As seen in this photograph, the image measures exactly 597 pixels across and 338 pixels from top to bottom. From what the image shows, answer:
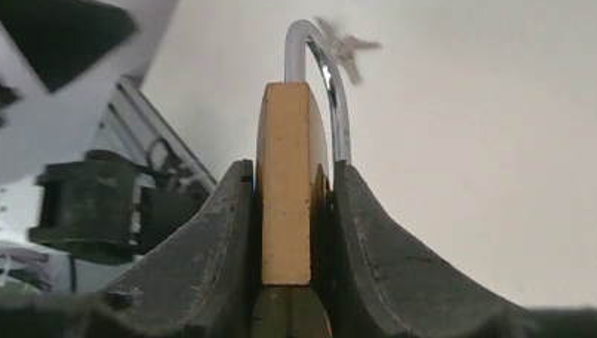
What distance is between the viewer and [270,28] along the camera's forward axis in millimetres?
607

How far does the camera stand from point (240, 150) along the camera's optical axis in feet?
1.99

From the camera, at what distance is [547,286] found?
353mm

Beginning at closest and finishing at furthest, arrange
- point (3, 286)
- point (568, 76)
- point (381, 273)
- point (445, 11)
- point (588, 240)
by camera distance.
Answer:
1. point (381, 273)
2. point (588, 240)
3. point (568, 76)
4. point (445, 11)
5. point (3, 286)

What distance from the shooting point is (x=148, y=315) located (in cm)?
6.9

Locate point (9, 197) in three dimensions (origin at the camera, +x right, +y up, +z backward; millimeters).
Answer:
(-245, -24, -547)

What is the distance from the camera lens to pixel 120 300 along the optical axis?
0.07m

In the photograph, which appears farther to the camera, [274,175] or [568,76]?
[568,76]

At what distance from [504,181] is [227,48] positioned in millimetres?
365

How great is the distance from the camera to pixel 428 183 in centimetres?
42.9

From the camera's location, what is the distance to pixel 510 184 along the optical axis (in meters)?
0.38

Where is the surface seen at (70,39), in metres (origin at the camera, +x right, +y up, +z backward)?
(-0.117, 0.066, -0.322)

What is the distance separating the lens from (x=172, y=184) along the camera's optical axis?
663 millimetres

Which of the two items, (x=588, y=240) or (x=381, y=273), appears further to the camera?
(x=588, y=240)

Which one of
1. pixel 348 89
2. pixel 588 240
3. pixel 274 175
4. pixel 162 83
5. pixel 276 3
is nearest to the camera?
pixel 274 175

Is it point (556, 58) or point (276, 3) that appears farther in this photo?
point (276, 3)

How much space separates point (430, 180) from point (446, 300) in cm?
36.0

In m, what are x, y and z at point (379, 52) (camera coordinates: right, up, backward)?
(0.062, 0.090, -0.486)

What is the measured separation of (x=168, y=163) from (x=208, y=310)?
64.5 cm

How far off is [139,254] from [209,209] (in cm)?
46.6

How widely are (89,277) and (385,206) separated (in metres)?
0.46

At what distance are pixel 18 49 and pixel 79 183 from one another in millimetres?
206

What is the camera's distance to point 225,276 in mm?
85
